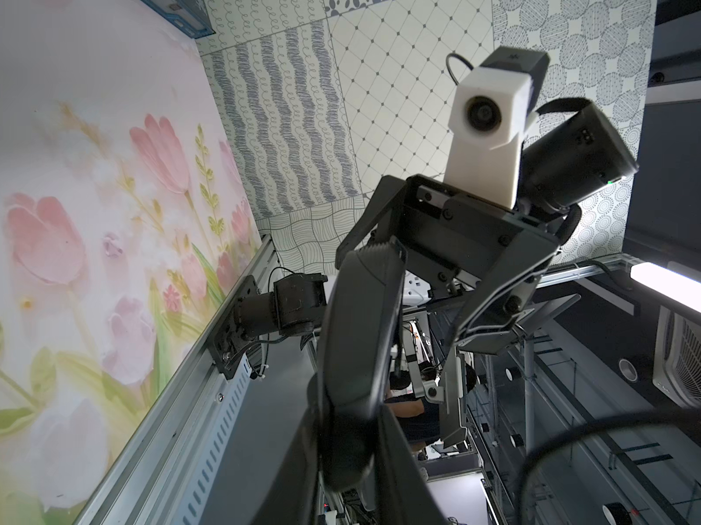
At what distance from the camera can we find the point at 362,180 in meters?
0.743

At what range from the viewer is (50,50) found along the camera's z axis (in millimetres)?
254

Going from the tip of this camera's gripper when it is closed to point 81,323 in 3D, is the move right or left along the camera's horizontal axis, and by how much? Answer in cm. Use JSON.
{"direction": "left", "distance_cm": 21.7}

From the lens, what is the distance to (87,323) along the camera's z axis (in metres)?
0.243

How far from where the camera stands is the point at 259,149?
2.331ft

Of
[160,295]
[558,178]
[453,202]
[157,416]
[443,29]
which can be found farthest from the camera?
[443,29]

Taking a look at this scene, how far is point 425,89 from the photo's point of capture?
66.8cm

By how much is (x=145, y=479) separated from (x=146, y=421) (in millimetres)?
45

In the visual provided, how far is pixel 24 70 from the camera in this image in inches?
9.00

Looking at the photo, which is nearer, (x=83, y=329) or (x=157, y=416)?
(x=83, y=329)

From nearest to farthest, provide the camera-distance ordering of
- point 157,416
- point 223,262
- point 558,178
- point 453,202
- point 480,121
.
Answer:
1. point 480,121
2. point 453,202
3. point 558,178
4. point 157,416
5. point 223,262

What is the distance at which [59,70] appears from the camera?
259 mm

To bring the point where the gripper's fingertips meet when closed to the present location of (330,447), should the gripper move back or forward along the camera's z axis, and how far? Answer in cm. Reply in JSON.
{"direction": "back", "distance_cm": 1.9}

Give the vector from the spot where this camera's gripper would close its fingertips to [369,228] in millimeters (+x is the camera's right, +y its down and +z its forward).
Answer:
(14, -71, 110)

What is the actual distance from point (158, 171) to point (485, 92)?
0.387m

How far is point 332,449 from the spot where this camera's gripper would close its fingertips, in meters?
0.021

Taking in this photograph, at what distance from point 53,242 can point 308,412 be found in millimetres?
264

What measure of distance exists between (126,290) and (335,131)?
1.811ft

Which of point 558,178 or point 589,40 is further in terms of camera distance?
point 589,40

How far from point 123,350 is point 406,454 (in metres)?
0.302

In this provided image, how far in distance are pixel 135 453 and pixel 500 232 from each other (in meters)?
0.347

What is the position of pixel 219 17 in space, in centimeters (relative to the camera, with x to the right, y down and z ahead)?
(-27.7, -48.8, 61.0)

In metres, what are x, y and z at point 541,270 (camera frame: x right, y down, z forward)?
(0.114, 0.004, 0.177)

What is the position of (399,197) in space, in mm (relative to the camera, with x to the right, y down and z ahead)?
(37, -46, 223)

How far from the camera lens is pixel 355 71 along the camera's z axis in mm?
652

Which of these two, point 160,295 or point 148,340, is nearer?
point 148,340

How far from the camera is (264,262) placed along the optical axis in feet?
2.278
